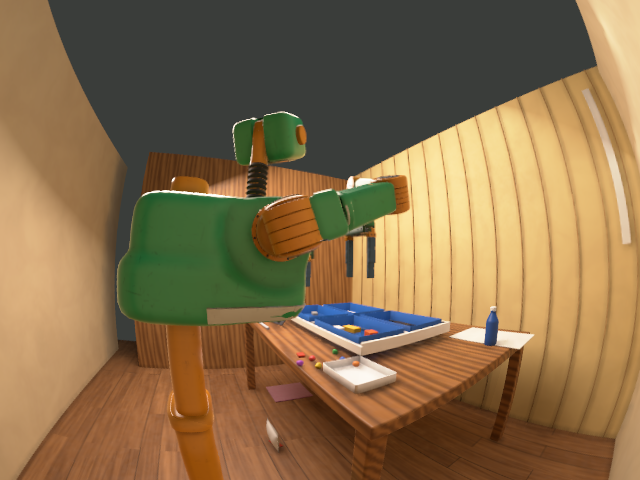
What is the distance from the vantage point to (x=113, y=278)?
88.75 inches

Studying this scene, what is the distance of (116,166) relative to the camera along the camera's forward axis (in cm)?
207.3

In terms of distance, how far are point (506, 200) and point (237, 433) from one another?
2440mm

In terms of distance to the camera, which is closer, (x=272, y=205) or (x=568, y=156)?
(x=272, y=205)

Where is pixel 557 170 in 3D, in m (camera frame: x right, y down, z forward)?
(1.532, -0.448, 1.050)

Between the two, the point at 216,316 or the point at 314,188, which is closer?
the point at 216,316

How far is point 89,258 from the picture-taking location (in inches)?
63.49

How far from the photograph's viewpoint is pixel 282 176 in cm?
285.4

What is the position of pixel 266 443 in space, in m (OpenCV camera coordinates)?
(-0.332, 1.265, 1.170)

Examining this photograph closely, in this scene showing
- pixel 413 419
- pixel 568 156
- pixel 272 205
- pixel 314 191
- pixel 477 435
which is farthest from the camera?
pixel 314 191

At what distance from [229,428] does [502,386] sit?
1.946 meters

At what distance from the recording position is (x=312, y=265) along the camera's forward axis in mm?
2918

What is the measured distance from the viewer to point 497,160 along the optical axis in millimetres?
1479

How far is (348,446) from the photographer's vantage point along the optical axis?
1166 millimetres

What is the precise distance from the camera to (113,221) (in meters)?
2.208

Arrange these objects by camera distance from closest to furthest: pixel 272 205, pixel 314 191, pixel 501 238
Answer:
pixel 272 205 < pixel 501 238 < pixel 314 191

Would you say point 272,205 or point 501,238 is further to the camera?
point 501,238

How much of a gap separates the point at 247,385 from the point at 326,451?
1.078 meters

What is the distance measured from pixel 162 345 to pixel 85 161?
190.0 cm

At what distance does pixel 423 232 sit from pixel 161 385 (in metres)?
2.788

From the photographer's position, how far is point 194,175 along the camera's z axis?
2390mm

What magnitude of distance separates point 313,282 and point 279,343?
1728mm

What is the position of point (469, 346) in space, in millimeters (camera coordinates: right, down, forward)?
(719, 512, 979)
